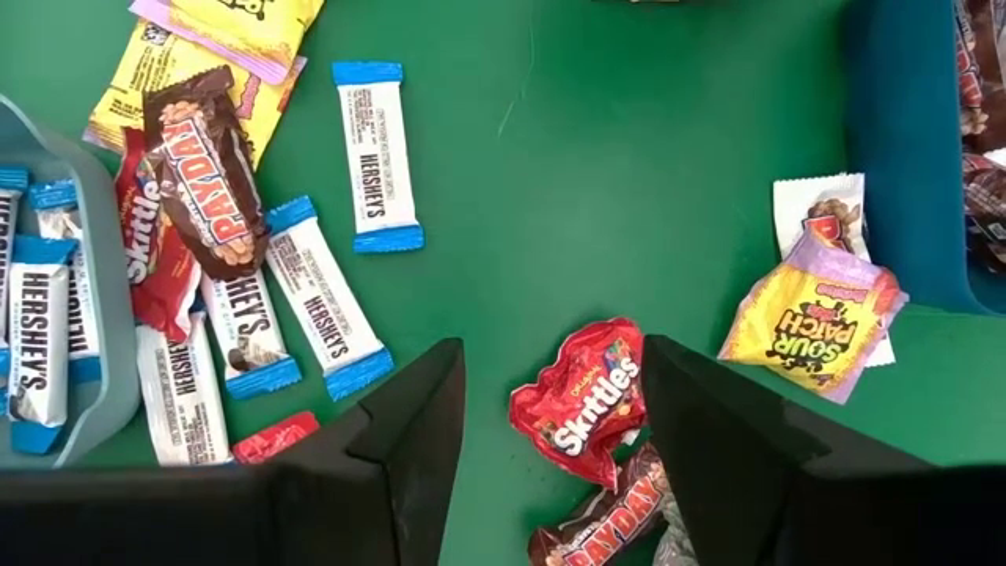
Given the brown wrapper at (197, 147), is the red pouch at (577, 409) left or right of it in the image?
Right
With respect to the picture, does the brown wrapper head down or up to reach the red pouch?
Down
